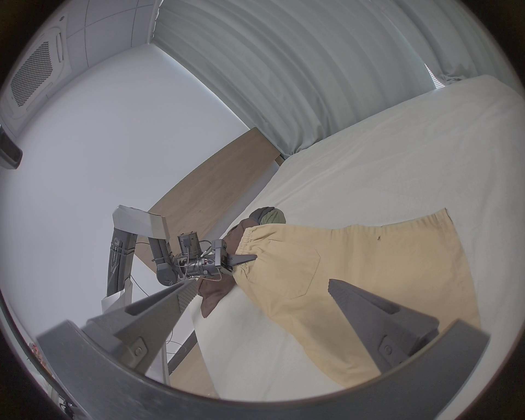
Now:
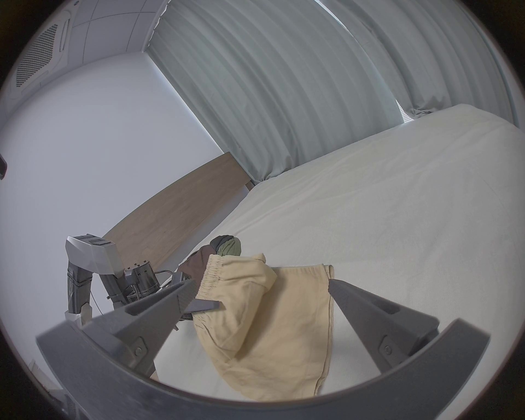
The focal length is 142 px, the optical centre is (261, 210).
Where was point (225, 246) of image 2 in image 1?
[268, 217]
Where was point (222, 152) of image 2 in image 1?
[248, 128]
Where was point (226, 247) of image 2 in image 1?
[270, 217]
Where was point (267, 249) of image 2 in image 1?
[316, 216]
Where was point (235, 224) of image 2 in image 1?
[273, 197]
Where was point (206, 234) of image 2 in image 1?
[240, 211]
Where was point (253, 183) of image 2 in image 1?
[283, 157]
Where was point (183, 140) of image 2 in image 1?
[208, 120]
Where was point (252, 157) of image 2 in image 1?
[280, 130]
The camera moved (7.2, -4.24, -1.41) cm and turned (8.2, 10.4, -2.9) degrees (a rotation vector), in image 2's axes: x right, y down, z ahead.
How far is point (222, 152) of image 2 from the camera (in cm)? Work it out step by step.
Match in image 1: (248, 128)
Lens distortion: too large to triangulate
Depth ≈ 144.9 cm
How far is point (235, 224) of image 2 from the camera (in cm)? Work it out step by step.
Match in image 1: (273, 197)
Lens distortion: small
Without the rotation = (273, 197) rotated by (-8.2, -10.4, 2.9) degrees = (247, 217)
Shift in x = 247 − 235 = 12 px
Pixels from centre = 247 − 261 = -14 px
Depth = (focal length × move right − pixels from centre × move ahead) ÷ shift = (142 × 7.2 − (-14) × (-1.41)) ÷ 12 = (1022.4 − 19.74) ÷ 12 = 1002.66 ÷ 12 = 83.6 cm
